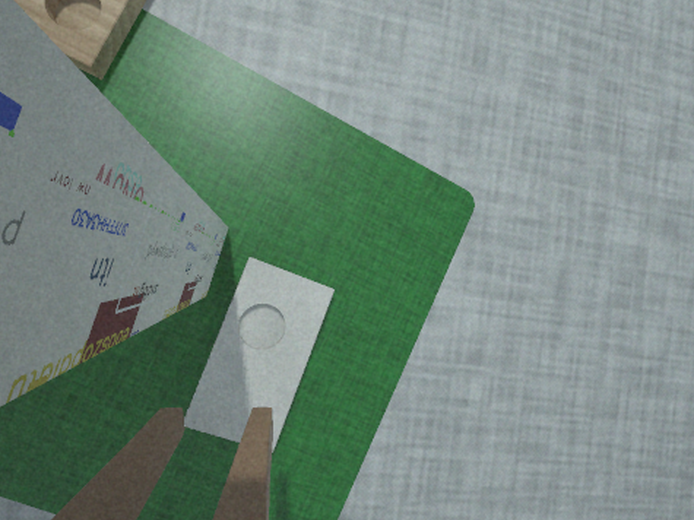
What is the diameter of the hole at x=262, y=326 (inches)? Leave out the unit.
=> 0.9
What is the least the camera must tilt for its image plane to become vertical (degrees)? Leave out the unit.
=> 77
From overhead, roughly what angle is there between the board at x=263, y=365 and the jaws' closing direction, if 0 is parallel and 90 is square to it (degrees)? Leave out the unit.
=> 69
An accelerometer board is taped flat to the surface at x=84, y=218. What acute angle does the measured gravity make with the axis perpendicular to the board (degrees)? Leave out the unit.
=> 90
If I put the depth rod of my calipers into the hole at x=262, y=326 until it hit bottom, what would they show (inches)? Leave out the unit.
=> 0.2
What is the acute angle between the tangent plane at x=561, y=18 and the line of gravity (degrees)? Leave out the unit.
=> 90
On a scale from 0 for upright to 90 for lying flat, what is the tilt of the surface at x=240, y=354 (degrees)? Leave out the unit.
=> 89
